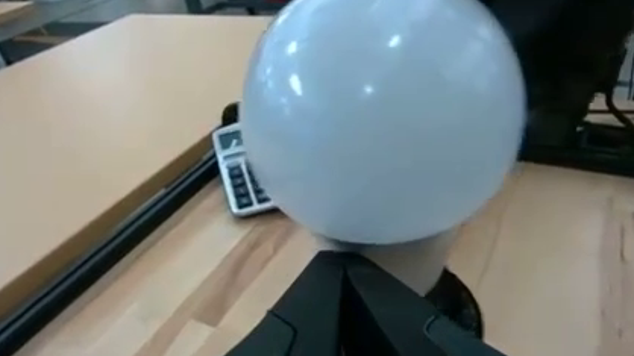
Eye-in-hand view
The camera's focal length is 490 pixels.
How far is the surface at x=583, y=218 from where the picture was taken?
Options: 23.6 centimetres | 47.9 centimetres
47.9 centimetres
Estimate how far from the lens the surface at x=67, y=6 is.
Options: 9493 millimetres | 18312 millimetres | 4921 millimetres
4921 millimetres
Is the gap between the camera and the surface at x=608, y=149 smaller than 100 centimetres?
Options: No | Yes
Yes
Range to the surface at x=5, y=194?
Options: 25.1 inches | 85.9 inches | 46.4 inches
25.1 inches
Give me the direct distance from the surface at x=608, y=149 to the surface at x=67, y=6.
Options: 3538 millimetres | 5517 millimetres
5517 millimetres
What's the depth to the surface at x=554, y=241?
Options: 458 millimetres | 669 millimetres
458 millimetres
